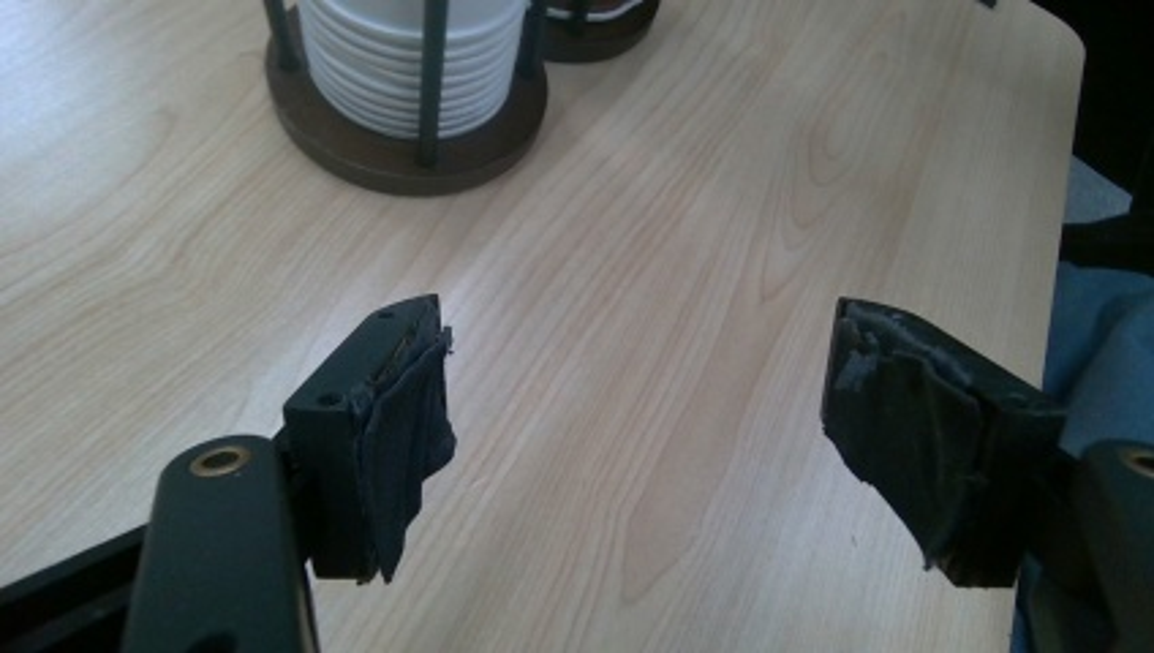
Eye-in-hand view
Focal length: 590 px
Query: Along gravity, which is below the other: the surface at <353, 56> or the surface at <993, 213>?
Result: The surface at <993, 213> is lower.
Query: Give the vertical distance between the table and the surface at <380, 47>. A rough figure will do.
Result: Its height is 5cm.
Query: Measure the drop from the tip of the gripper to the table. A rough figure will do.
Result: The drop is 9cm.
